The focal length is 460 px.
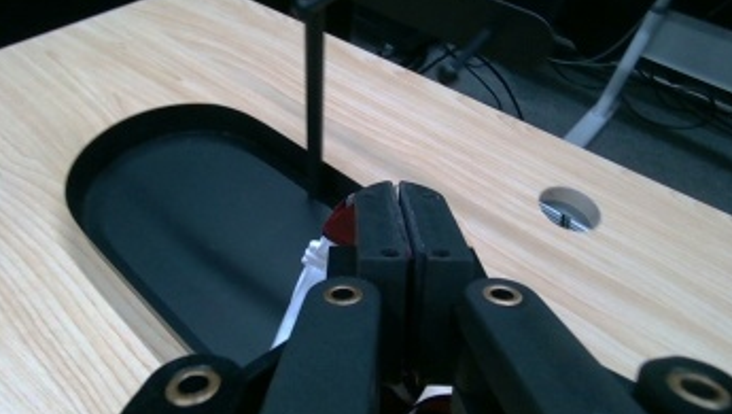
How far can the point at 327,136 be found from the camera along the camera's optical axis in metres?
0.417

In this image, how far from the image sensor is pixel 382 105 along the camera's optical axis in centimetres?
45.7

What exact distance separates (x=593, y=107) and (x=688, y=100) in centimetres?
41.5

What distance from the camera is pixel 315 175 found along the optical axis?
1.108 feet

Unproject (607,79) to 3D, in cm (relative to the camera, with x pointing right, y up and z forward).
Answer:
(94.5, 49.8, 181.0)

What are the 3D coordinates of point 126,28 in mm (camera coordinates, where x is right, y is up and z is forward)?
(-275, 204, 520)

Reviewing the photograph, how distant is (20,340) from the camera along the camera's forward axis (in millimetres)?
267

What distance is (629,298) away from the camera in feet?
1.067

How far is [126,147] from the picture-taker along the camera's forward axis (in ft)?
1.229

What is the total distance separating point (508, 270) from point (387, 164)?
13.5 cm

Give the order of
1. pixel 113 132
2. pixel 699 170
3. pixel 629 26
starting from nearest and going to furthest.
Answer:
pixel 113 132, pixel 699 170, pixel 629 26

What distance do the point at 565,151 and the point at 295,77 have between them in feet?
0.904

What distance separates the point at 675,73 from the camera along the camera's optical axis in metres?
1.765

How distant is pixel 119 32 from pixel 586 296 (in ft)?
1.763

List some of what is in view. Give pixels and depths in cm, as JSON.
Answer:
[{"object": "tray", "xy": [175, 207], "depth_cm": 34.3}]

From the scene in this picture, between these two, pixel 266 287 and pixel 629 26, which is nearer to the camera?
pixel 266 287

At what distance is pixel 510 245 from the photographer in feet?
1.143

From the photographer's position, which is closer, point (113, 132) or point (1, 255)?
point (1, 255)
